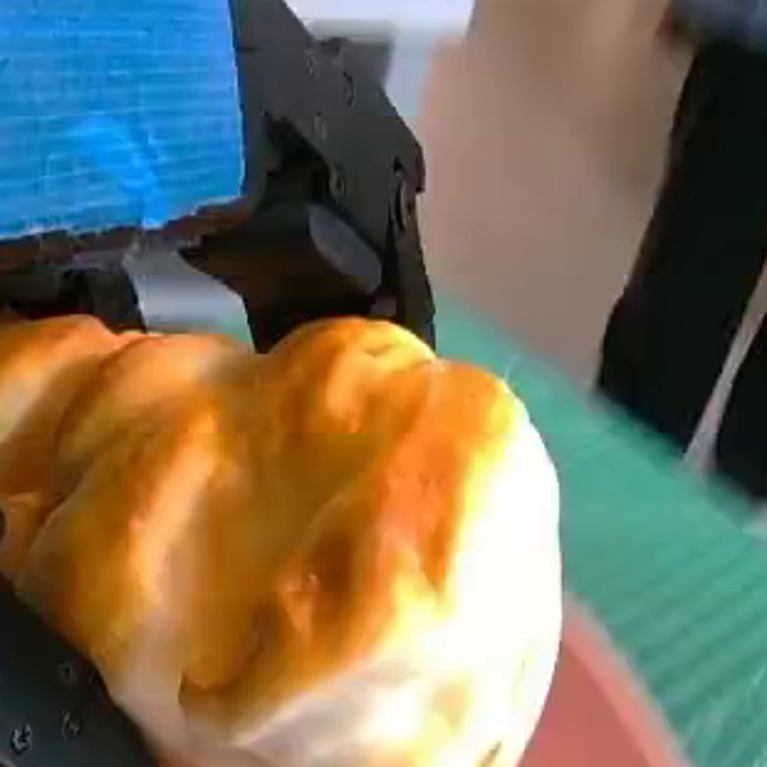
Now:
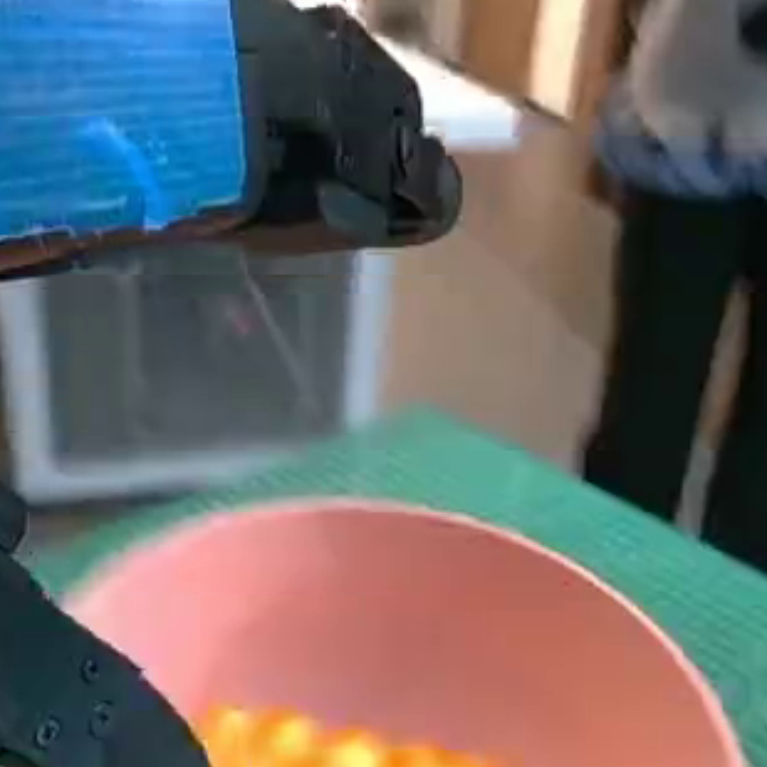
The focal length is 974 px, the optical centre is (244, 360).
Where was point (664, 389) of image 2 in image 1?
[709, 273]
